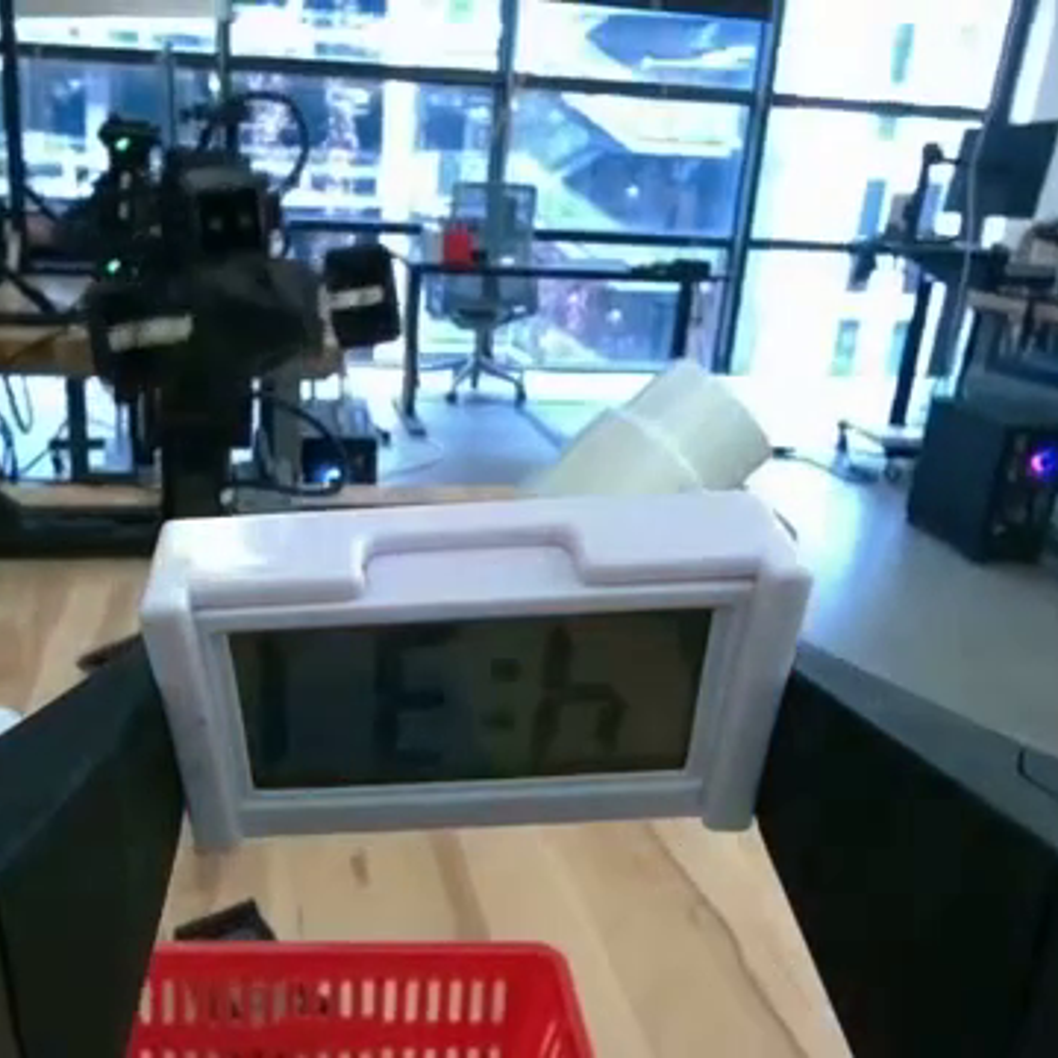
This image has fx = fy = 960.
est. length of the small white digital clock: 6 centimetres.
viewer distance to the small white digital clock: 10 centimetres.
